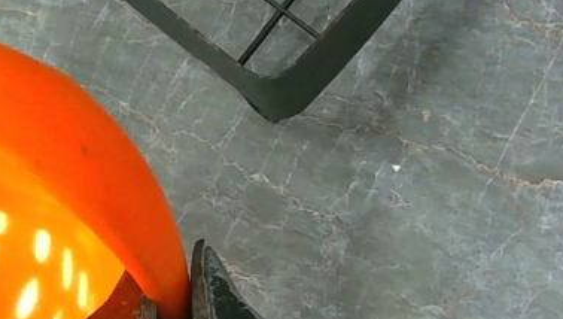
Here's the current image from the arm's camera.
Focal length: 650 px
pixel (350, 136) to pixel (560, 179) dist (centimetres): 8.0
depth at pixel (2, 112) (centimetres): 9.5
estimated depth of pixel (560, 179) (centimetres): 26.2
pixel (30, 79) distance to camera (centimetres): 10.6
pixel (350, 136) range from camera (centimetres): 27.1
